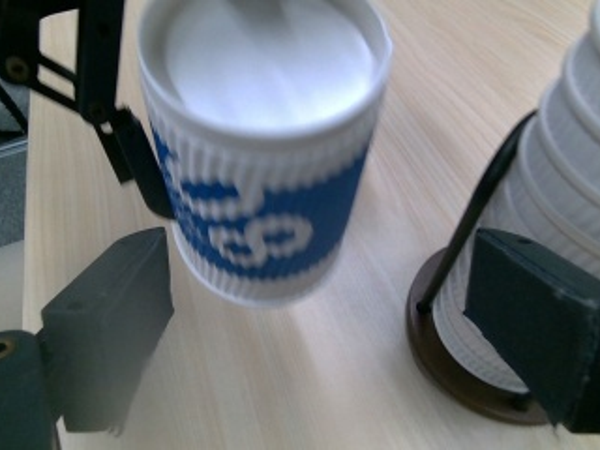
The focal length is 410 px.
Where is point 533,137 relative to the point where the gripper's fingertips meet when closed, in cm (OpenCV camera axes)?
(7.6, -3.8, 2.9)

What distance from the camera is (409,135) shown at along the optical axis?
1.089 ft

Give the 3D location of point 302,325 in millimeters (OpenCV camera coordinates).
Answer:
(1, 61, 246)

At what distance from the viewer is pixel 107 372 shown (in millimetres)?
65

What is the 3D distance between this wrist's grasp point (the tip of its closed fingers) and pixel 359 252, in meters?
0.165

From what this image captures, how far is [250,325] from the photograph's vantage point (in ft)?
0.809

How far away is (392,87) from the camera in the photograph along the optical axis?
368 mm

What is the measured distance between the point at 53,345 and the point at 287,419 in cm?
18.0

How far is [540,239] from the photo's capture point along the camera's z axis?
0.468ft

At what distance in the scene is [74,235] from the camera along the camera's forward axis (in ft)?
0.935

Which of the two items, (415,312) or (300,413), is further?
(415,312)

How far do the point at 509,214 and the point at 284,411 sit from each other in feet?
0.495

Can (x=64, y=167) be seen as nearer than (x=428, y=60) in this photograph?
Yes

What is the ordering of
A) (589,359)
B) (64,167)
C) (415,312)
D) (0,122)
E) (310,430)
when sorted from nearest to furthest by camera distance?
(589,359) → (310,430) → (415,312) → (64,167) → (0,122)

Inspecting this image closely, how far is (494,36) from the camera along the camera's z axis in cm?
40.9

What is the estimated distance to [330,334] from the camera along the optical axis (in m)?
0.243

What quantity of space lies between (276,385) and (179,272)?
9.7 centimetres

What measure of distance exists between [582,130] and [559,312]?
0.071 metres

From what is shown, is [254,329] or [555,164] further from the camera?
[254,329]

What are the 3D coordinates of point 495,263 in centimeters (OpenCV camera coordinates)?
(4.2, 0.8, 8.9)

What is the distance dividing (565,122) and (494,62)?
0.304 meters

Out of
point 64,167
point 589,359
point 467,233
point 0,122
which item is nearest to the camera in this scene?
point 589,359

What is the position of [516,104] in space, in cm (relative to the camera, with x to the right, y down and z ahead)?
(18.3, -10.3, 35.2)

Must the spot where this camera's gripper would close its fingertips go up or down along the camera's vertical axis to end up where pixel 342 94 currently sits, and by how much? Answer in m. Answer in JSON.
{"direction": "up", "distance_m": 0.040}

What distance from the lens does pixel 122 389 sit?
0.070m

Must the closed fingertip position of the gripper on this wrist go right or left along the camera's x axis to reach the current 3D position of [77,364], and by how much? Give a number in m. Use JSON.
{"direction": "left", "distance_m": 0.040}
